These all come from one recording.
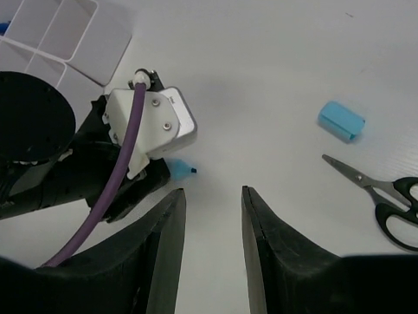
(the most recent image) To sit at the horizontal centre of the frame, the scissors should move left.
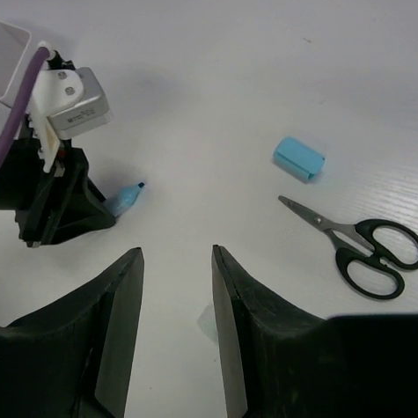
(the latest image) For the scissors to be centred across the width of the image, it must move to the left.
